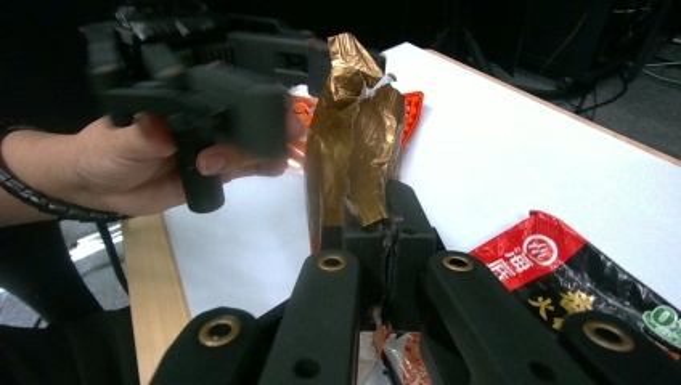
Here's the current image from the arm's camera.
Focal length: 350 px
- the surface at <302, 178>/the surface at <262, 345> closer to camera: The surface at <262, 345>.
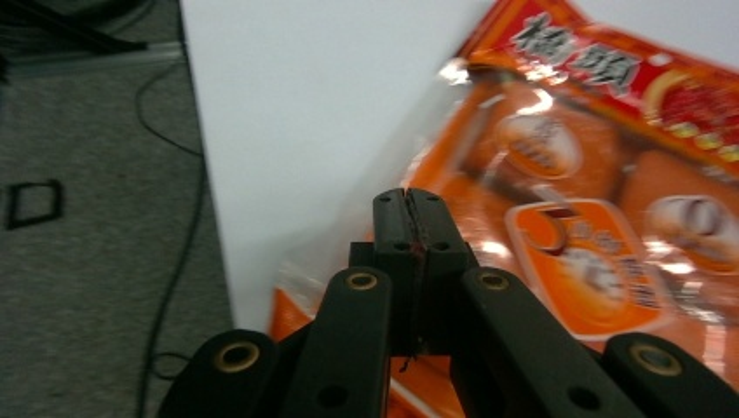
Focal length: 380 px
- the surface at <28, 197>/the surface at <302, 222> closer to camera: The surface at <302, 222>.
